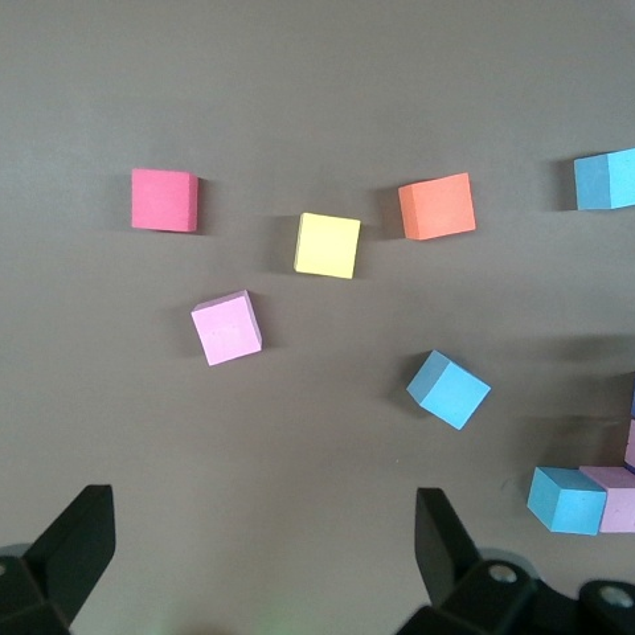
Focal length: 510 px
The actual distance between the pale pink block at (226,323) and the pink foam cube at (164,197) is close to 14.5 cm.
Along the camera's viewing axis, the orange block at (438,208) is 54.3 cm out.
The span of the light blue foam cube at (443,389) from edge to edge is 7.7 cm.
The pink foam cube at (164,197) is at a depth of 52.6 cm.
